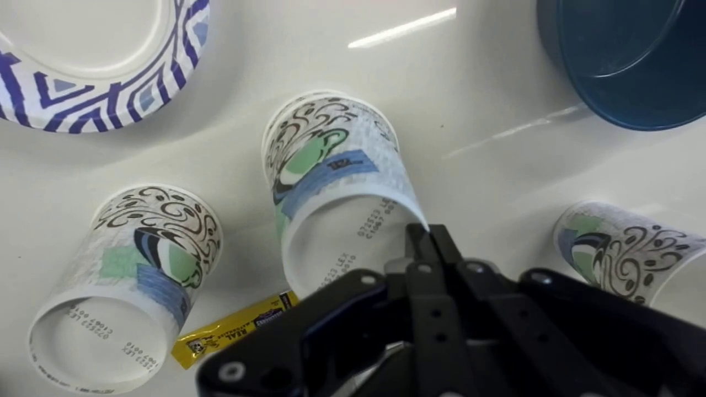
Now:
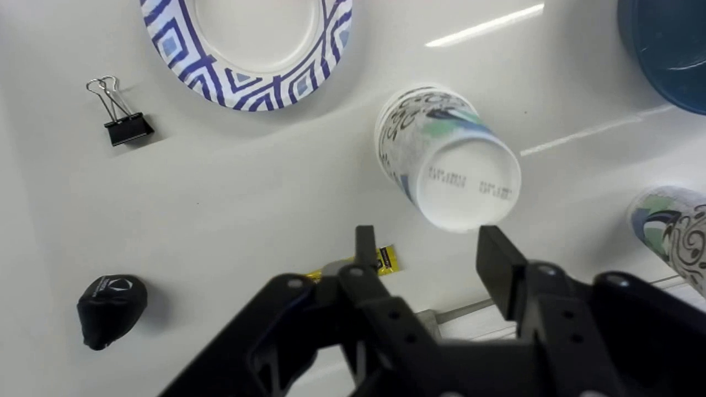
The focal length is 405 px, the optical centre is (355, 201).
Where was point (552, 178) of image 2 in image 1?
[475, 200]
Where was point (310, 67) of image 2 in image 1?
[158, 72]
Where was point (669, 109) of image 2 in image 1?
[592, 120]
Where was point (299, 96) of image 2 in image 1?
[143, 111]
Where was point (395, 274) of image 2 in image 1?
hidden
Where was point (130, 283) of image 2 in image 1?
out of view
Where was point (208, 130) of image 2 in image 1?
[24, 157]
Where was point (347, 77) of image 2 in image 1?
[219, 84]
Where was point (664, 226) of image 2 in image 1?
[594, 251]
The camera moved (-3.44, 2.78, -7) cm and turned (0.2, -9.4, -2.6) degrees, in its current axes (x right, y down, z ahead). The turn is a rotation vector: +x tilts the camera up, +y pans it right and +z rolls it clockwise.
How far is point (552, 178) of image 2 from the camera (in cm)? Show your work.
Same point in image 1: (475, 200)
Lens distortion: small
Corrected for the turn = (475, 200) rotated by (-0.2, 9.4, 2.6) degrees = (552, 209)
Parallax in y = 209 − 178 = 31 px
Pixels from centre = 209 − 201 = 8 px
Depth = (focal length × move down − pixels from centre × move ahead) ÷ parallax = (405 × 2.78 − 8 × (-7)) ÷ 31 = (1125.9 − (-56)) ÷ 31 = 1181.9 ÷ 31 = 38.1 cm
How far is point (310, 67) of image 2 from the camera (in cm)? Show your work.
Same point in image 1: (158, 72)
Lens distortion: small
Corrected for the turn = (158, 72) rotated by (-0.2, 9.4, 2.6) degrees = (240, 75)
Parallax in x = 240 − 310 = -70 px
Pixels from centre = 240 − 355 = -115 px
Depth = (focal length × move right − pixels from centre × move ahead) ÷ parallax = (405 × (-3.44) − (-115) × (-7)) ÷ (-70) = (-1393.2 − 805) ÷ (-70) = -2198.2 ÷ (-70) = 31.4 cm
